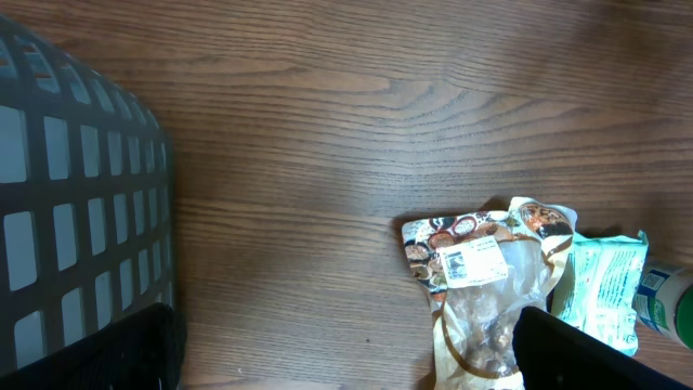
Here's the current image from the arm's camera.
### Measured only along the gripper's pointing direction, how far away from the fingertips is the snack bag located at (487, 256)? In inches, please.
6.5

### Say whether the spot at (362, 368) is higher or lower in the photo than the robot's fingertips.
lower

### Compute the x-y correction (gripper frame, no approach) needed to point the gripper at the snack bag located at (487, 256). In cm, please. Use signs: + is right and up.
[11.5, -9.8]

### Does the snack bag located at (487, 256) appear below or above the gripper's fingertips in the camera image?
above

